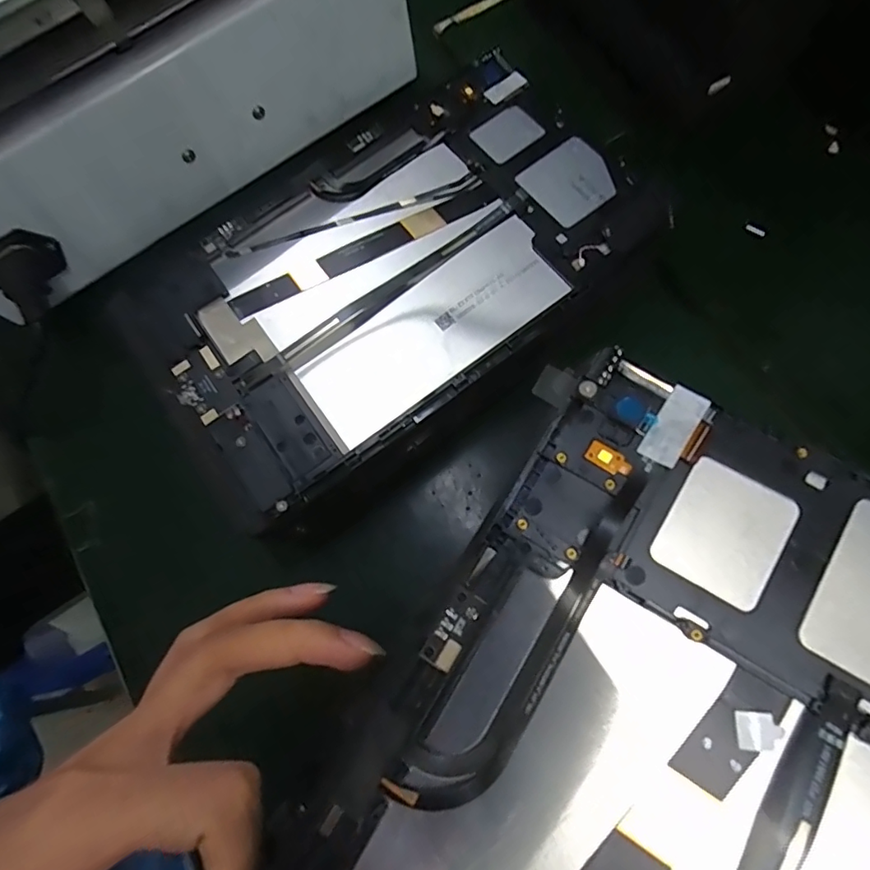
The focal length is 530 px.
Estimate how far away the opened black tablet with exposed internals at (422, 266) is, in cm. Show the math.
Edge pixels: (186, 441), (623, 163)
True span ≈ 25.6 cm
Span in pixels = √((623 - 186)² + (441 - 163)²) = 518 px
Depth = focal length · true span / span in pixels = 530 · 25.6 / 518 = 26.2 cm
